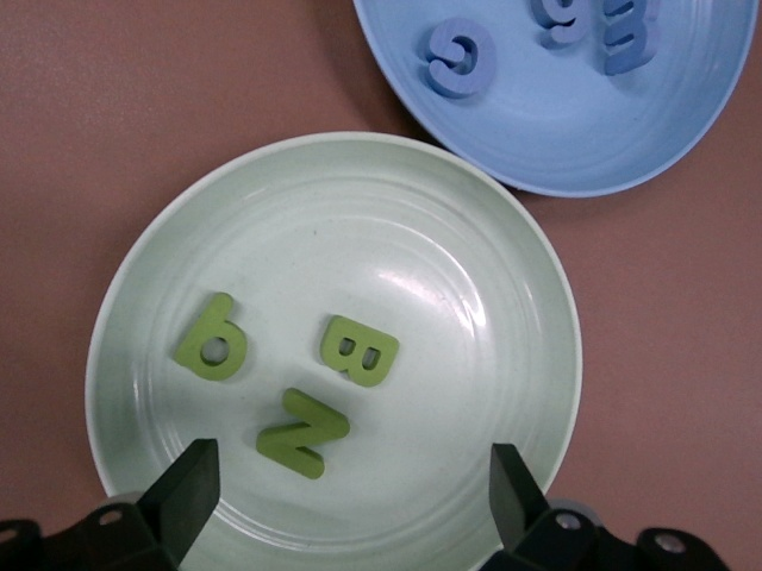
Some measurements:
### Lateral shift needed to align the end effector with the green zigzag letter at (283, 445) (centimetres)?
3.1 centimetres to the left

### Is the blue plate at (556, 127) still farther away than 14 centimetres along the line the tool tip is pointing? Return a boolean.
False

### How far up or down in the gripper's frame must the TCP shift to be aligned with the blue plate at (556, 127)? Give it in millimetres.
134 millimetres up

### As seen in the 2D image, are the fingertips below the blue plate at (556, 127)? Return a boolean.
True

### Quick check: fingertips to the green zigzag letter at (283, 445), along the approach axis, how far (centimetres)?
Roughly 2.6 centimetres

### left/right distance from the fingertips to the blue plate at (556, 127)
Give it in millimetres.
92 millimetres to the right

